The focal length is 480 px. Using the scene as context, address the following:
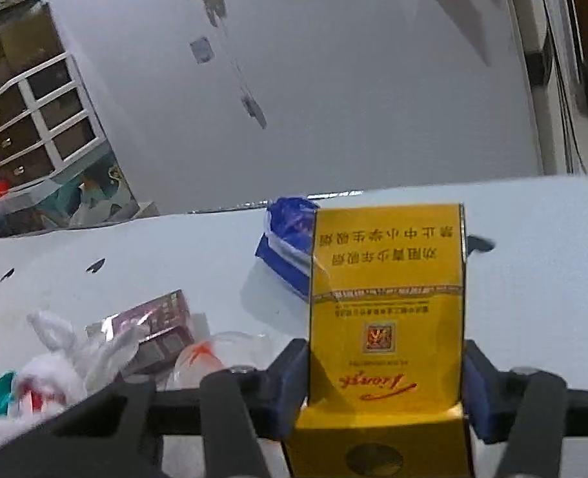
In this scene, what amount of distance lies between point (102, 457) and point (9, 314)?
0.576 meters

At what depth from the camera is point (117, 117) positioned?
128.1 centimetres

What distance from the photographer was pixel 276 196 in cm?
118.2

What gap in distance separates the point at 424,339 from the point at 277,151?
1.008 meters

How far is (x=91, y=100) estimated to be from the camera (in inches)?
50.60

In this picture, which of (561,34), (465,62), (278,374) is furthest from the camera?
(561,34)

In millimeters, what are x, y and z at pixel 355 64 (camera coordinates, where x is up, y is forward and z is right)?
(338, 884, 112)

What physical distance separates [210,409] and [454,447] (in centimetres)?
6.4

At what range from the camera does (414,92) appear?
2.844 ft

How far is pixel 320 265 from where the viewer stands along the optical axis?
135 mm

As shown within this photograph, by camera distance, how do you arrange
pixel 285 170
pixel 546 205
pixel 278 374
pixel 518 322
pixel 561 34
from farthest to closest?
pixel 561 34, pixel 285 170, pixel 546 205, pixel 518 322, pixel 278 374

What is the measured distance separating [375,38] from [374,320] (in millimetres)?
824

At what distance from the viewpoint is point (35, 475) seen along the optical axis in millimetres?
57

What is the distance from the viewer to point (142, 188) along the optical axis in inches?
55.19

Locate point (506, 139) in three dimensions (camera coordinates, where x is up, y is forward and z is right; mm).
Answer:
(192, 835, 400)

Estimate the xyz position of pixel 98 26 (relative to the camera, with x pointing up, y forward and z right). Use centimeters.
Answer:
(54.9, 111.7, -54.4)

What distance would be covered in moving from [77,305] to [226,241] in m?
0.182

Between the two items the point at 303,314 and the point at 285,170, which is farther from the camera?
the point at 285,170

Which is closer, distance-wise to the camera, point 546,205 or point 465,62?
point 546,205

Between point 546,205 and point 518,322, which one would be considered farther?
point 546,205

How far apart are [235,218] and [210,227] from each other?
0.091ft

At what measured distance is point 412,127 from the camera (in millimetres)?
912

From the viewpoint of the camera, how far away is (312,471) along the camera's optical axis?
4.66 inches
